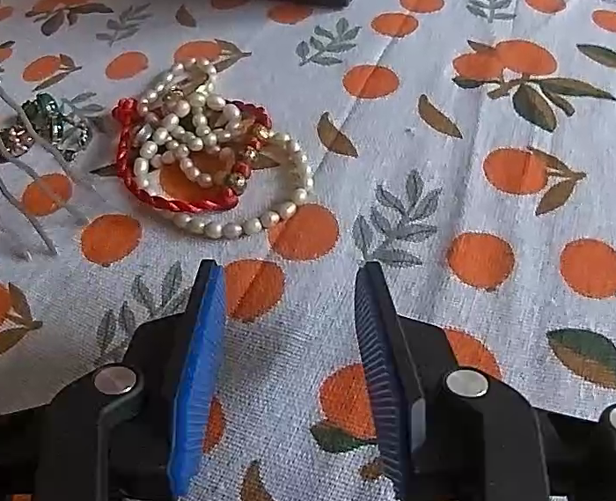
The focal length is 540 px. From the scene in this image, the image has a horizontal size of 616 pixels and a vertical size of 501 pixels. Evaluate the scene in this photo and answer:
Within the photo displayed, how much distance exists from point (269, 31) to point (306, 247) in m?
0.120

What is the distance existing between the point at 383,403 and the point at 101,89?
186 mm

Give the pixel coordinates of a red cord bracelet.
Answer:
(158, 198)

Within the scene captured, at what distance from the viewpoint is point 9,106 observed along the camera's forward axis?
215mm

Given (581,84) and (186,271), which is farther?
(581,84)

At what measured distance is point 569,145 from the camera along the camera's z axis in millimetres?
171

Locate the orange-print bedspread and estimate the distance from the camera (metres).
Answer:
(556, 96), 0.186 metres

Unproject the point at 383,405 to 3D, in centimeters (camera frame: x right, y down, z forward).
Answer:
(1.3, 2.8, 9.3)

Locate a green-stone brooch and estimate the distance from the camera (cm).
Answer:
(38, 124), 20.0 cm

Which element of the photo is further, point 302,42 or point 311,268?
point 302,42

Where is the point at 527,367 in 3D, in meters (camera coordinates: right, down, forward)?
(0.056, 0.032, 0.130)

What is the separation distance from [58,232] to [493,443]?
0.151 meters

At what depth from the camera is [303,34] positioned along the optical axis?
0.224 meters

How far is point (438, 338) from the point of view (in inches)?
3.95

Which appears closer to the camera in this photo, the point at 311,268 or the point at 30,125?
the point at 311,268

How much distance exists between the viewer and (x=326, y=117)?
0.190 metres

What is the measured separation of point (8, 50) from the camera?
0.246m

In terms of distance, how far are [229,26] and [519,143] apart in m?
0.141

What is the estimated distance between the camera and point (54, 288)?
15.7cm

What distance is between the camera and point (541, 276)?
0.475 feet
